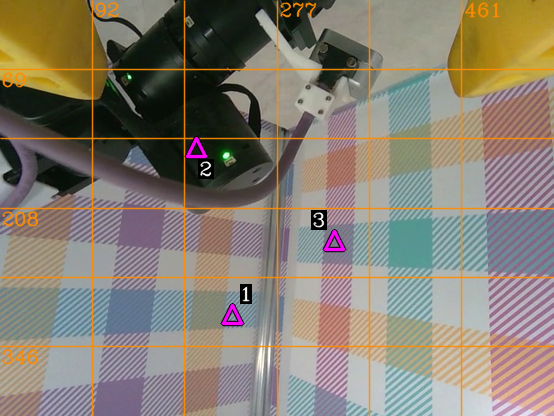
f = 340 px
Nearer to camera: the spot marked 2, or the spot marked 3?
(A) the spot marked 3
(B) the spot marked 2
B
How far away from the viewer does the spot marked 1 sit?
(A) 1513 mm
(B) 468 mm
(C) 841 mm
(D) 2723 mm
C
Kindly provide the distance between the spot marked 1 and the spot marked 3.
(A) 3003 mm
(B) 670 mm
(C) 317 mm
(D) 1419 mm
C
